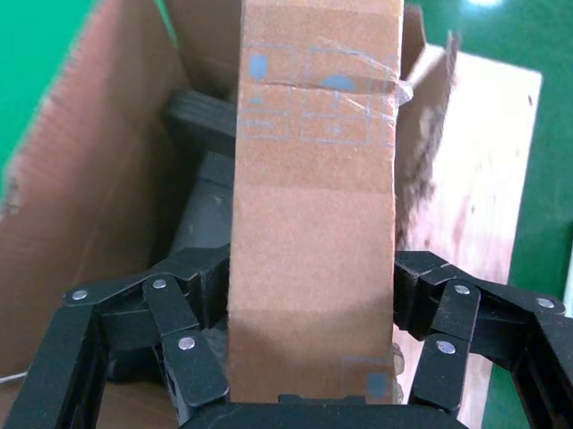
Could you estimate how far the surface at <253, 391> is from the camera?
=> The camera is 11.4 cm from the surface at <253, 391>.
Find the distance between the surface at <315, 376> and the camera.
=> Close to 11.5 cm.
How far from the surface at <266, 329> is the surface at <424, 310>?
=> Somewhere around 4.8 cm.
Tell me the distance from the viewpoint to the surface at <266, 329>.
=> Approximately 11.5 cm.
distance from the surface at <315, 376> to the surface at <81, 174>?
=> Estimated: 31.5 cm.
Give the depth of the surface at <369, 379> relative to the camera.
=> It's about 11.6 cm away.
